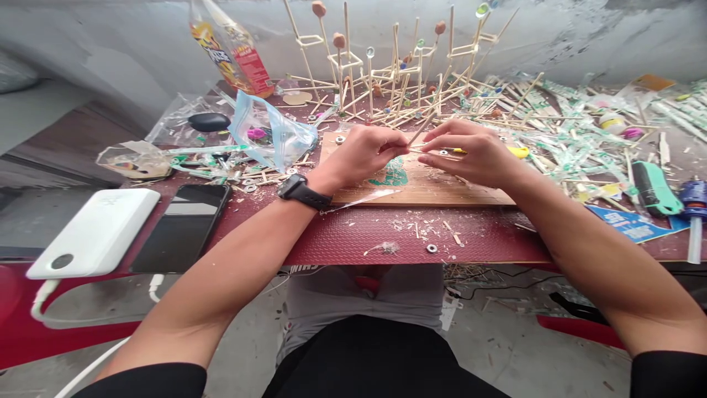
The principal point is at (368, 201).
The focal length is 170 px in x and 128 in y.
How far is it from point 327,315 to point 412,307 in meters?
0.23

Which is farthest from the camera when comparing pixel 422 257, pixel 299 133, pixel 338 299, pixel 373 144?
pixel 338 299

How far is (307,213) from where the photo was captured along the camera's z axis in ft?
0.70

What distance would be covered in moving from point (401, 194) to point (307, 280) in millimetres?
456

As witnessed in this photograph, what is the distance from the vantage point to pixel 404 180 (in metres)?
0.28

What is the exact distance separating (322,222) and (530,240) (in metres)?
0.31

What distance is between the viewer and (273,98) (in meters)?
0.42

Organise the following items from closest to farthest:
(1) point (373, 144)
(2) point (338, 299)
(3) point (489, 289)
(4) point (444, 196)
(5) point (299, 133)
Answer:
(1) point (373, 144), (4) point (444, 196), (5) point (299, 133), (2) point (338, 299), (3) point (489, 289)

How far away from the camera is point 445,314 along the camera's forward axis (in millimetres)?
905

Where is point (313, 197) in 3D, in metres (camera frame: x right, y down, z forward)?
(-0.063, -0.006, 0.199)

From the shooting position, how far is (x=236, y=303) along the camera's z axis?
0.18 m

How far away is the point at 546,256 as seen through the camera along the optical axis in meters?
0.24

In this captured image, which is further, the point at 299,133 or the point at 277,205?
the point at 299,133

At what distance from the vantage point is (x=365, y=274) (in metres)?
0.74

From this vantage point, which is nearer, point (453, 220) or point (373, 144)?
point (373, 144)

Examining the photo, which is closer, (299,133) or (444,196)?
(444,196)

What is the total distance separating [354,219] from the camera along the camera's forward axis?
10.34 inches

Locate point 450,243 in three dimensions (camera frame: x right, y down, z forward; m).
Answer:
(0.116, 0.079, 0.248)

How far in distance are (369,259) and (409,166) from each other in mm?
205

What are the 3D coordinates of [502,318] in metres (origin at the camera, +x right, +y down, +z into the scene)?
(0.724, 0.836, 0.938)

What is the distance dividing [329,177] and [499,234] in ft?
0.87

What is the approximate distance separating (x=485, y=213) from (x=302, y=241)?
28.4cm

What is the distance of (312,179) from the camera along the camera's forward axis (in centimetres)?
20.9
